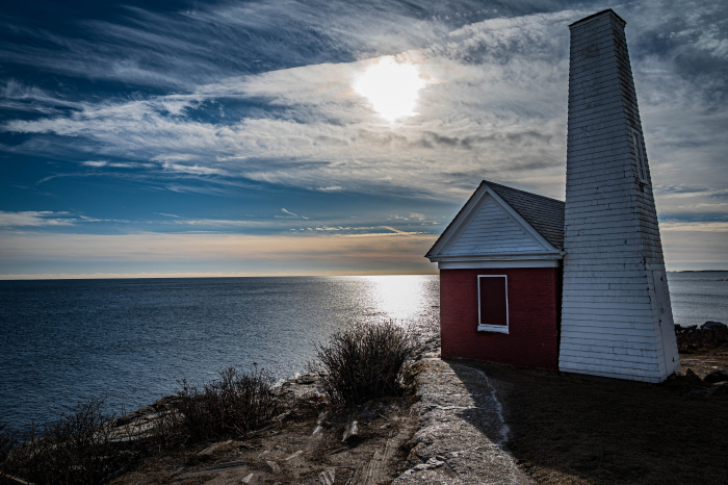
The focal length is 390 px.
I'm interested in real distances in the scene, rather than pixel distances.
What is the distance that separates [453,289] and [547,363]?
3.82 metres

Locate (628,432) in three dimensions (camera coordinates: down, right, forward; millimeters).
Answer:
(3351, 4674, 6961)

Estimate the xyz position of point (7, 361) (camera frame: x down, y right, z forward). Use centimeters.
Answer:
(899, -2690, 2977)

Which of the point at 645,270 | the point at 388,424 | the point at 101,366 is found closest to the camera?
the point at 388,424

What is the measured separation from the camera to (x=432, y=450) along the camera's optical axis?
6.51m

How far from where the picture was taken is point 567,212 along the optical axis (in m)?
11.9

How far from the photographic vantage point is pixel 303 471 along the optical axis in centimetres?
648

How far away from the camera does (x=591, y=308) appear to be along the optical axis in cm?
1114

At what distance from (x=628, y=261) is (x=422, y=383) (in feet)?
21.1

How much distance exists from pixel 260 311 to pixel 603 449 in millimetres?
60669

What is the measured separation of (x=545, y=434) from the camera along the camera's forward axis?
7000 millimetres

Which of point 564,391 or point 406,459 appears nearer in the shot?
point 406,459

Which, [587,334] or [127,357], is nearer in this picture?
[587,334]

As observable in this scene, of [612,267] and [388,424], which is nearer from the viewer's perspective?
[388,424]

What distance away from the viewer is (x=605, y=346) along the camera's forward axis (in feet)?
35.5

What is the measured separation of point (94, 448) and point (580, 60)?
51.4ft

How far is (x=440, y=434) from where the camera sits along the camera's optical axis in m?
7.13

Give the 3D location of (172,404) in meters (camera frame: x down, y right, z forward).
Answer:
(4.15, -4.92, 10.12)

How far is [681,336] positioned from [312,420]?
21494 millimetres

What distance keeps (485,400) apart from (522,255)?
516 cm

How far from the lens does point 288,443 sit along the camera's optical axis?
7.94 meters

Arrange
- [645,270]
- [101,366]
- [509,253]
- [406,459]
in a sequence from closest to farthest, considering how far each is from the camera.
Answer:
1. [406,459]
2. [645,270]
3. [509,253]
4. [101,366]

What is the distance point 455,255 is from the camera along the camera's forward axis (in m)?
14.2
